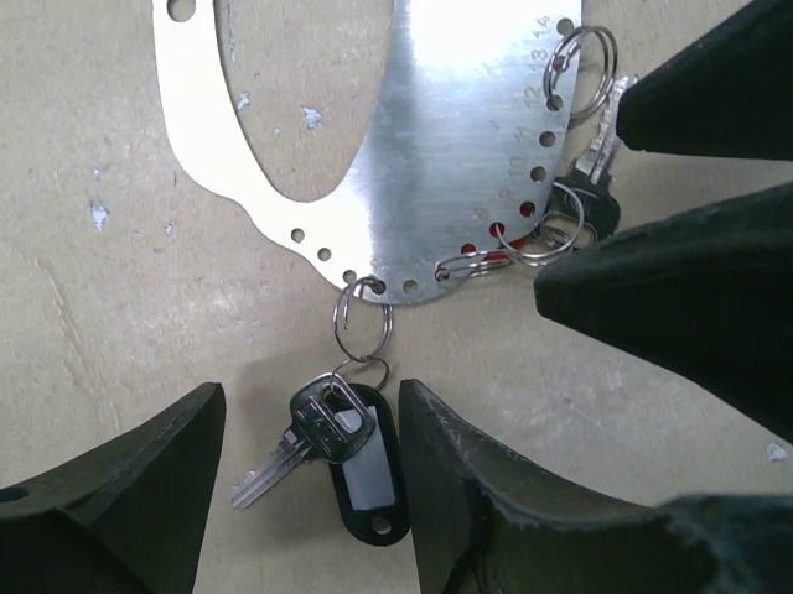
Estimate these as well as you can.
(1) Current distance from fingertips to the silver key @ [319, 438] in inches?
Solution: ~0.7 in
